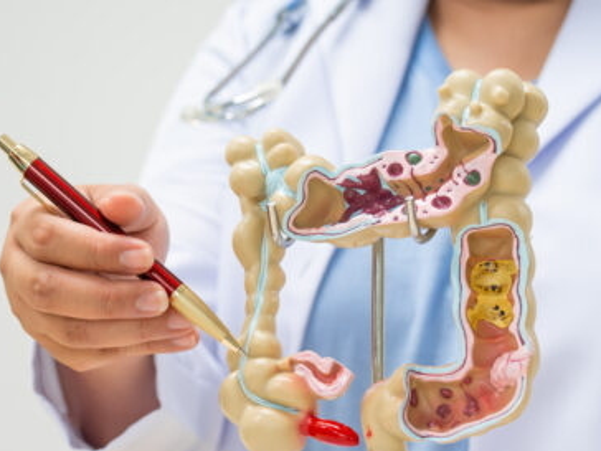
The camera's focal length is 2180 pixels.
camera-to-pen seen at [96, 218] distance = 103 cm
camera-to-model support rod distance = 98 cm
camera-to-large intestine model seen at [367, 215] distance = 94 cm
camera-to-surface at [50, 265] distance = 103 cm
camera-to-surface at [261, 52] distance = 135 cm
camera-to-surface at [86, 293] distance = 101 cm
